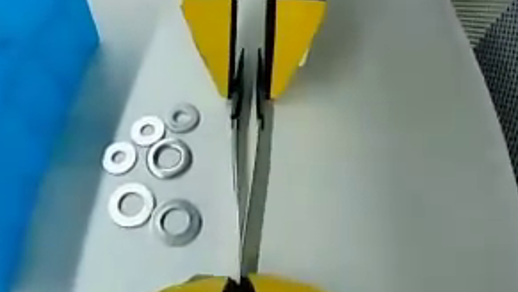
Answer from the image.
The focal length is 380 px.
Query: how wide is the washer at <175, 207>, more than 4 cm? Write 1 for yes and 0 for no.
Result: 0
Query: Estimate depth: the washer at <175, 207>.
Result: roughly 143 mm
